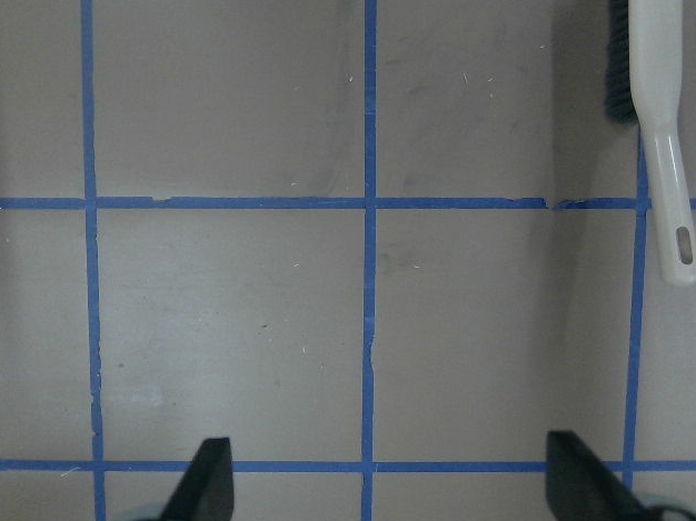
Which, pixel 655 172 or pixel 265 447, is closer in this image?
pixel 655 172

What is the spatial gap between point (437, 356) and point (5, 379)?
0.390 m

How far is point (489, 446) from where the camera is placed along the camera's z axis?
46.9cm

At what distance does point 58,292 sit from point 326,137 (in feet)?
0.898

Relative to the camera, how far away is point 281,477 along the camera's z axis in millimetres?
470

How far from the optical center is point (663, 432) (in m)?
0.469

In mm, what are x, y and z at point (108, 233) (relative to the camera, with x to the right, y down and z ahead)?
(-210, -23, 451)

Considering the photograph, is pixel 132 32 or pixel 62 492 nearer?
pixel 132 32

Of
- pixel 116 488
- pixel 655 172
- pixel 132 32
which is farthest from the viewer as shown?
pixel 116 488

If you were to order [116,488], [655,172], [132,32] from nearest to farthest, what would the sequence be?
[655,172]
[132,32]
[116,488]

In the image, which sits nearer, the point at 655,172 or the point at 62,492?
the point at 655,172

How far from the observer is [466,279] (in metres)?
0.456

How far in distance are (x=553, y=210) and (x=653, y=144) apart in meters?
0.092

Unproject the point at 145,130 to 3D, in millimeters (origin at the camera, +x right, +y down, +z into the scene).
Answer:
(-175, -112, 444)

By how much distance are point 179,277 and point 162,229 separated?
0.044 metres

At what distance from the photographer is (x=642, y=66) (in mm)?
388

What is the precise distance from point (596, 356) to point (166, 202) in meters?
0.405

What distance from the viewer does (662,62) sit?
0.387 metres

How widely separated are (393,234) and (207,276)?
16.7 cm

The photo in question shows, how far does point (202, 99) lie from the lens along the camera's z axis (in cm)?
44.2

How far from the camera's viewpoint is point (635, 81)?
1.286ft

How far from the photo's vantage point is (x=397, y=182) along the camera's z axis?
449mm

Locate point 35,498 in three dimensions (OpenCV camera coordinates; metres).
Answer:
(-0.288, 0.219, 0.471)
